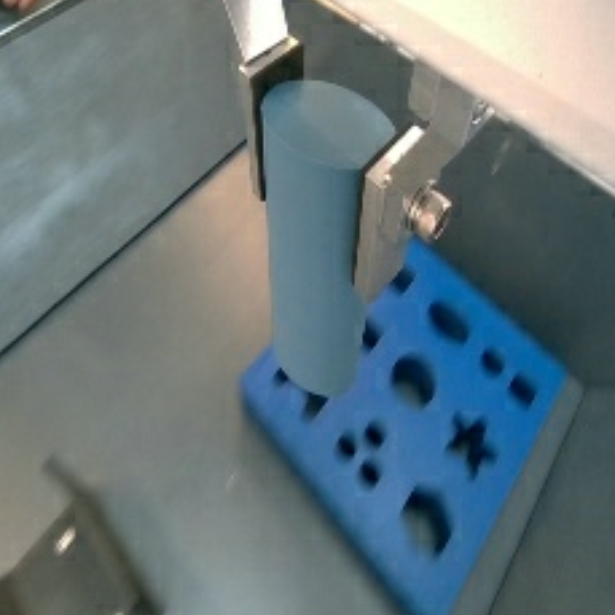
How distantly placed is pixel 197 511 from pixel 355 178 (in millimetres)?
352

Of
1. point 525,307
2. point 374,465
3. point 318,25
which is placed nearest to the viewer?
point 374,465

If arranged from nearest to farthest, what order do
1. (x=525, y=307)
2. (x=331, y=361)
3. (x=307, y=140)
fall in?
(x=307, y=140) → (x=331, y=361) → (x=525, y=307)

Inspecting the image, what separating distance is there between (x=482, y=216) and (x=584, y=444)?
7.91 inches

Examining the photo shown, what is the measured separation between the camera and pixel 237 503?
401mm

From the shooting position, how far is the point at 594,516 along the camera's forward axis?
14.22 inches

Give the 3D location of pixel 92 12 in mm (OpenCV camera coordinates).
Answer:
(-258, -266, 494)

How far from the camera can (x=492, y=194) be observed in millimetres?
448

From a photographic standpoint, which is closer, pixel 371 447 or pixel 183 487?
pixel 371 447

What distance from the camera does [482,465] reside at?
370mm

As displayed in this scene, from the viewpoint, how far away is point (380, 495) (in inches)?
14.08

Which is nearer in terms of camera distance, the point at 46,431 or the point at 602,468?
the point at 602,468

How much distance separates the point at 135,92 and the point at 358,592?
49.8 centimetres

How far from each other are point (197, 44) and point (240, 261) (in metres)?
0.24

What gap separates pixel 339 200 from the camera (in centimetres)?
11.6

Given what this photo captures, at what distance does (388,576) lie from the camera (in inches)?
13.18

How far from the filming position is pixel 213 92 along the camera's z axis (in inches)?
22.83

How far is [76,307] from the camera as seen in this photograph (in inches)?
19.17

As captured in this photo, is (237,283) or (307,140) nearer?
(307,140)

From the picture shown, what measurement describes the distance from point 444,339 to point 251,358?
0.20m

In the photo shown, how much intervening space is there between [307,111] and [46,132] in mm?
471

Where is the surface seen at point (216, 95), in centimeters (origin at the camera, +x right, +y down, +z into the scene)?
(-12.8, -22.3, 58.2)

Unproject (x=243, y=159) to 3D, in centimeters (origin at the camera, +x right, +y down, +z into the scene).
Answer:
(-9.1, -15.7, 59.2)
